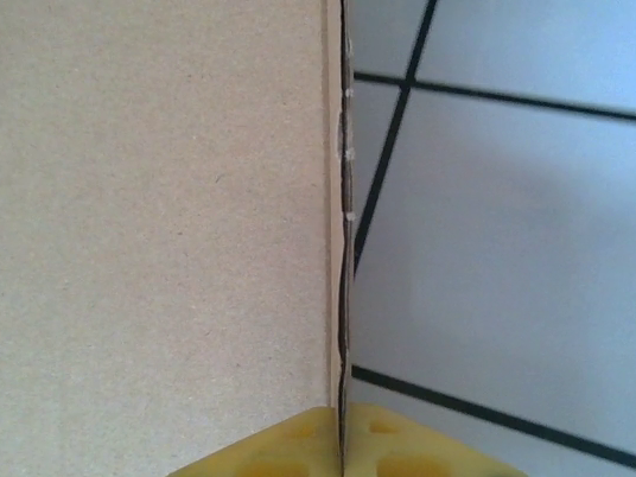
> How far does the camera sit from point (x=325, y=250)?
15.3 cm.
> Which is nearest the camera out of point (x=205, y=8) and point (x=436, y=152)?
Point (x=436, y=152).
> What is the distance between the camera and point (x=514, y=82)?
15.7 cm.
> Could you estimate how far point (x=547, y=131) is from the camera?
15.0 cm.
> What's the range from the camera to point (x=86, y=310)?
17.0 cm.
